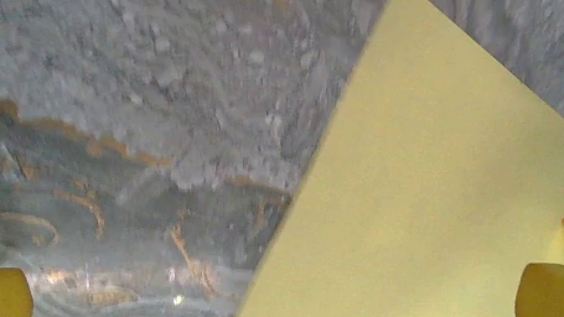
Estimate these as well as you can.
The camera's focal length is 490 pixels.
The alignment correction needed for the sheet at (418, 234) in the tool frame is 2.1 inches right and 1.8 inches down.
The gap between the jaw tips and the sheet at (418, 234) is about 3.9 inches.
